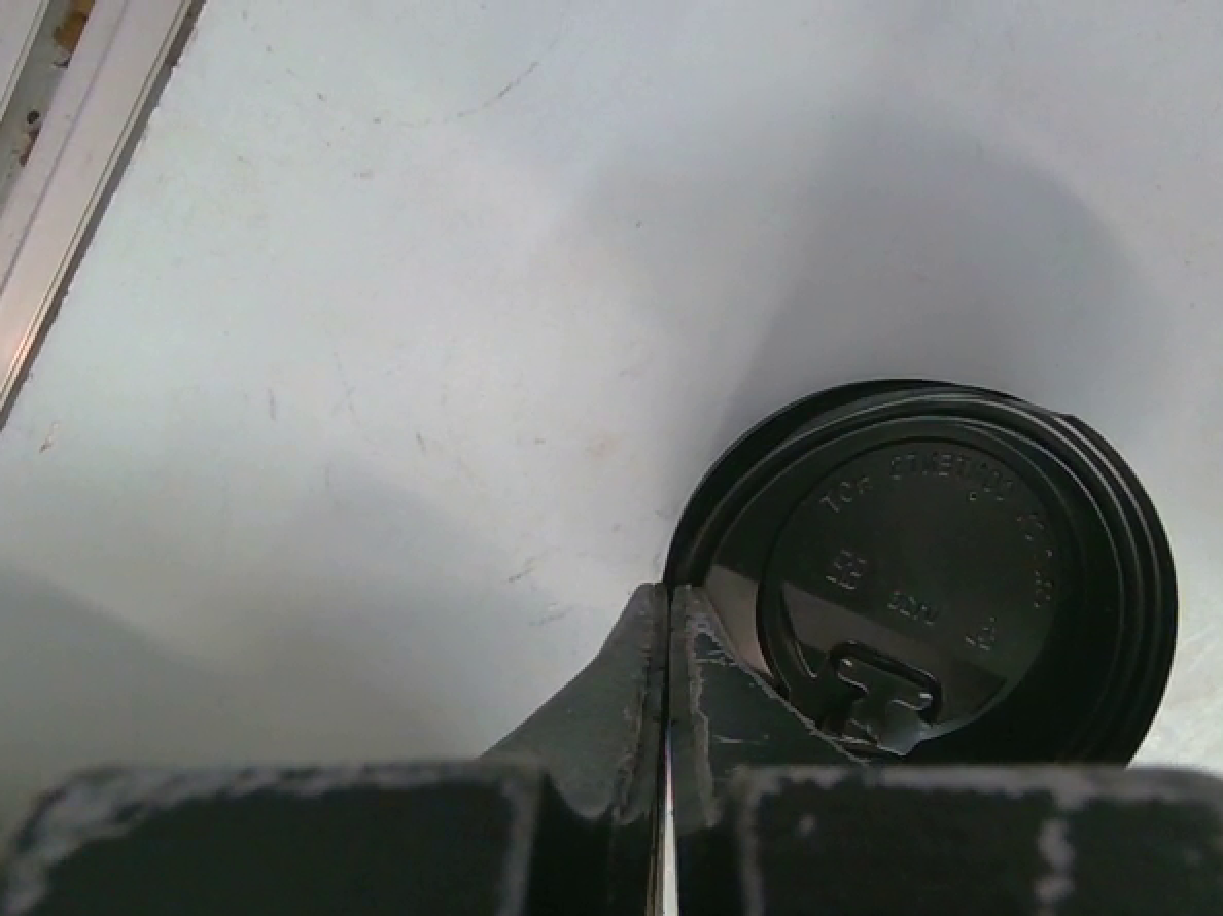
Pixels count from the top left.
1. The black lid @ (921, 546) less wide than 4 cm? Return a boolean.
false
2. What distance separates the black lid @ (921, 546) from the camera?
163 mm
